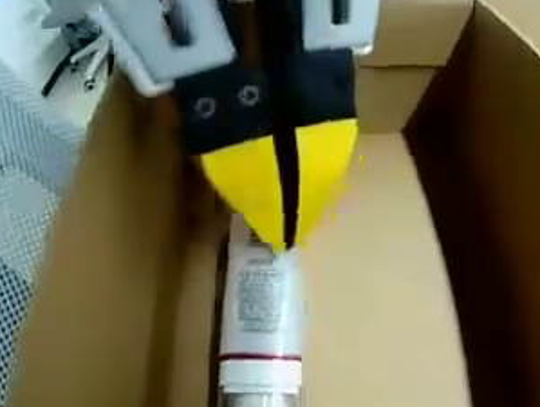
What's farther from the viewpoint: the spot at column 403, row 346 or the spot at column 195, row 237? Answer: It would be the spot at column 195, row 237.
Is the gap between the camera and the spot at column 181, row 239 smaller than 400 mm? Answer: Yes
How far back from the lens is the spot at column 78, row 111? Answer: Depth: 1729 mm.
How much distance separates the camera from the spot at column 136, row 169? Answer: About 128 mm from the camera.
